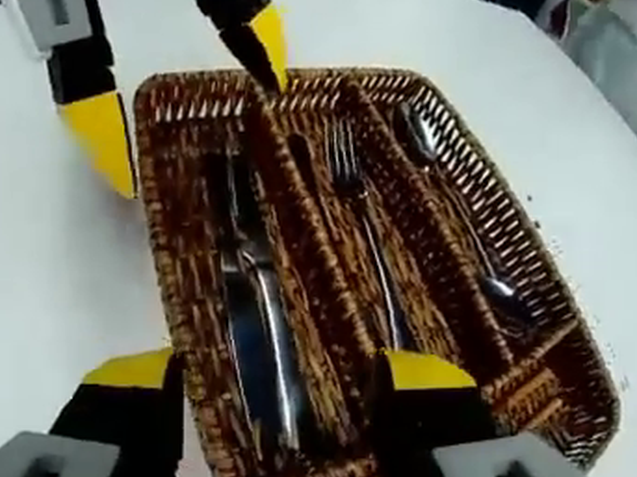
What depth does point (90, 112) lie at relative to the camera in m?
0.126

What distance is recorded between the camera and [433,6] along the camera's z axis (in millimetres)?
578

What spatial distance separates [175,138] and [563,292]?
30.9cm

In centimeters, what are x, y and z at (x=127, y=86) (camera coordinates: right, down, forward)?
(-16.3, -12.7, 28.7)

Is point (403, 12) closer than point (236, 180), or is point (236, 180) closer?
point (236, 180)

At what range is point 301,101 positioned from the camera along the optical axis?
0.991 feet

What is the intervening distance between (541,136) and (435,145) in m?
0.230

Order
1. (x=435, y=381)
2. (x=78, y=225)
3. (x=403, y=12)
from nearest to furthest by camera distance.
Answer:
(x=435, y=381) < (x=78, y=225) < (x=403, y=12)

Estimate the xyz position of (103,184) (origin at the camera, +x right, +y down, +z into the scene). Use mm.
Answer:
(-147, -33, 238)

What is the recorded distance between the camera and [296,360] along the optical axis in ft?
0.710

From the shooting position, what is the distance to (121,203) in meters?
0.236

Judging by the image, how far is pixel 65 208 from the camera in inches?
8.57

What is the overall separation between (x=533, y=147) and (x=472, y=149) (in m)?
0.192

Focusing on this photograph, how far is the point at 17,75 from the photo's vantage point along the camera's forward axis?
253 mm

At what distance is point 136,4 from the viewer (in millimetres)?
352

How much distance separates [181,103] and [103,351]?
7.01 inches

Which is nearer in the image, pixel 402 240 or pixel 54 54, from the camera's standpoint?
pixel 54 54

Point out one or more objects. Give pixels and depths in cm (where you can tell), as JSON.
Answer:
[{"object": "brown wicker cutlery basket", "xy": [168, 247]}, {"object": "spoon", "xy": [420, 138], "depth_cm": 32.6}]
